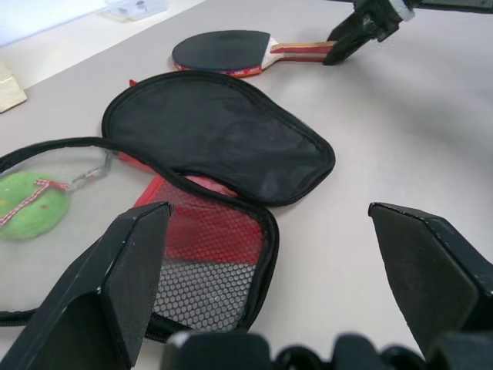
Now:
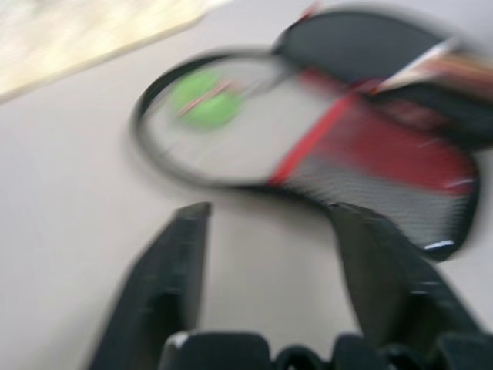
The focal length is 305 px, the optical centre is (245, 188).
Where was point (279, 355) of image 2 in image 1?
on the gripper
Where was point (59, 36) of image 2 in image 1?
out of view
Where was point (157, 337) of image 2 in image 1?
on the gripper
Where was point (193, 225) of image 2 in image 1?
on the gripper
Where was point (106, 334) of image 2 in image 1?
on the gripper
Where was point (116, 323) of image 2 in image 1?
on the gripper
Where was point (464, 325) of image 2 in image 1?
on the gripper
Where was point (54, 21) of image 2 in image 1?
out of view
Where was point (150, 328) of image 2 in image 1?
on the gripper
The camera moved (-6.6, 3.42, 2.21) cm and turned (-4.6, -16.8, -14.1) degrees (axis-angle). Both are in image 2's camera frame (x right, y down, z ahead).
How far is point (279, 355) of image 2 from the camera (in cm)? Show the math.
Same point in image 1: it moves with the camera, so can't triangulate
Depth ≈ 5.9 cm
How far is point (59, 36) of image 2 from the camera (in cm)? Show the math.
Same point in image 1: out of view, so can't triangulate
Depth ≈ 29.0 cm
